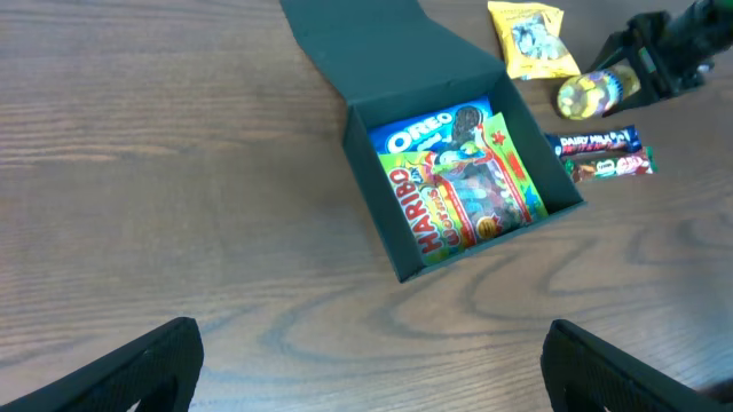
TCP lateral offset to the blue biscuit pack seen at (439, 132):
8 cm right
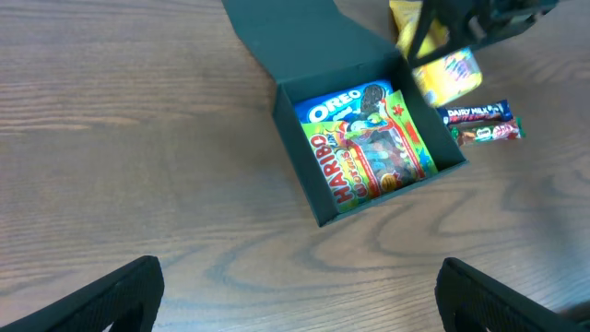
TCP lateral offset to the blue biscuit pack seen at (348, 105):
8 cm right
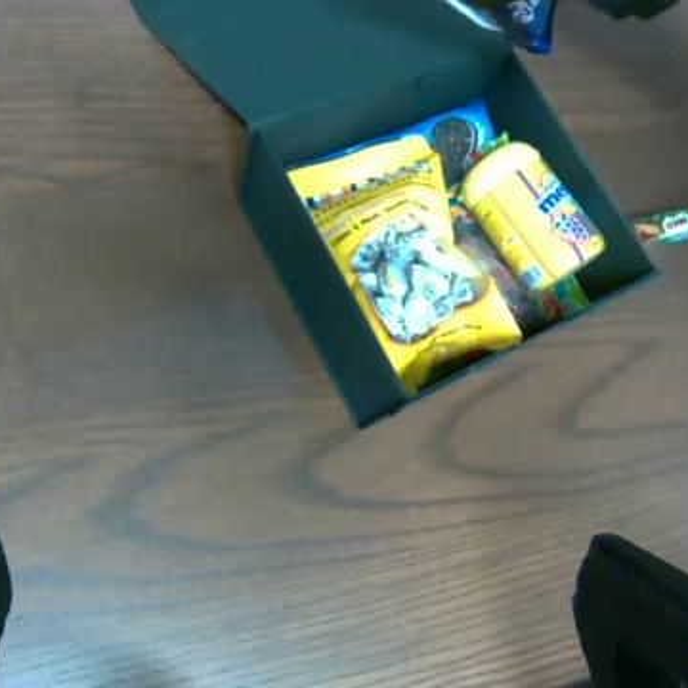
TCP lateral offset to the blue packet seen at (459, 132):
12 cm right
